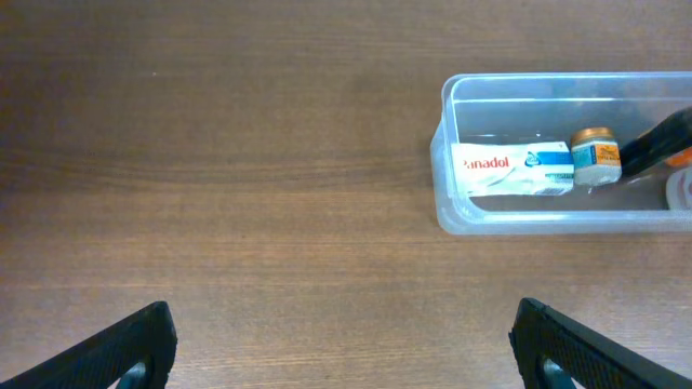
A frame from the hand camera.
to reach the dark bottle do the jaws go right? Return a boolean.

true

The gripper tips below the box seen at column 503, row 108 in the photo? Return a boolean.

True.

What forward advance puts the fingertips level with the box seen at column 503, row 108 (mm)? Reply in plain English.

Measured along the approach axis, the fingertips are short of the box by 279 millimetres.

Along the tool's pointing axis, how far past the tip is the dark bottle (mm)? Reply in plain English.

The approach-axis offset between the TCP and the dark bottle is 237 millimetres.

